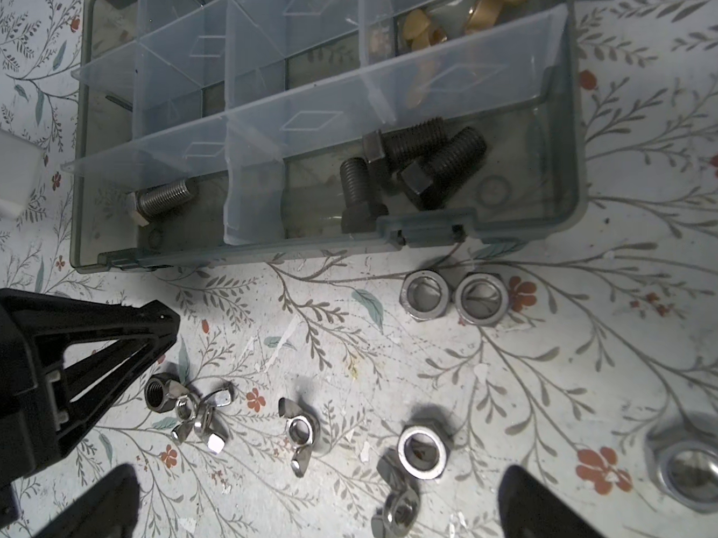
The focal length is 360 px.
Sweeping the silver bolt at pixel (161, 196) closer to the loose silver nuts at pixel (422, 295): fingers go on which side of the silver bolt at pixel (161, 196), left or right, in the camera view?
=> Left
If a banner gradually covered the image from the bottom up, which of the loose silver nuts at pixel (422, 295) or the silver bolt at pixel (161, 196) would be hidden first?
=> The loose silver nuts
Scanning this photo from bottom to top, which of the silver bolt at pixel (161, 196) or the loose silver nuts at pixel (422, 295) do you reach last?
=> The silver bolt
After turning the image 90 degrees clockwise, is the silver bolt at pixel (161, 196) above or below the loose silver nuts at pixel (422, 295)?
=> Above
